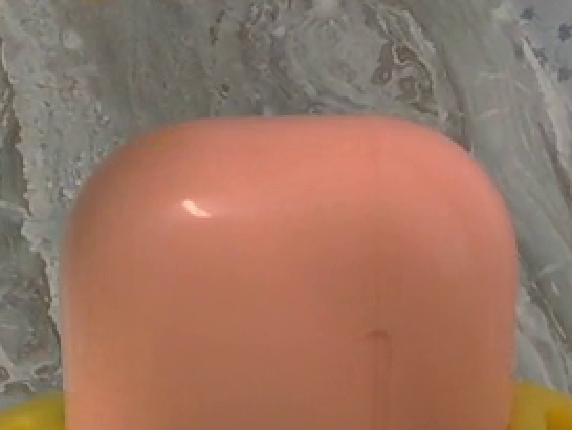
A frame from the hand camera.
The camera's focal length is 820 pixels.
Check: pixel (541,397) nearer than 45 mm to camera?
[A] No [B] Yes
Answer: A
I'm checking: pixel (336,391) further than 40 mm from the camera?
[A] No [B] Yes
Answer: B
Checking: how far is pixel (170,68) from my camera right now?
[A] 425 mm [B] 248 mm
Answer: A
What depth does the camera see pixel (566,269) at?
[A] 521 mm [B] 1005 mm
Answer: A
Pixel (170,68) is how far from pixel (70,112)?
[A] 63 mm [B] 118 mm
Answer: A
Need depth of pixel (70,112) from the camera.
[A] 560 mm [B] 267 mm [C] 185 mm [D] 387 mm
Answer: D
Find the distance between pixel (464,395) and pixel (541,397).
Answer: 16 mm
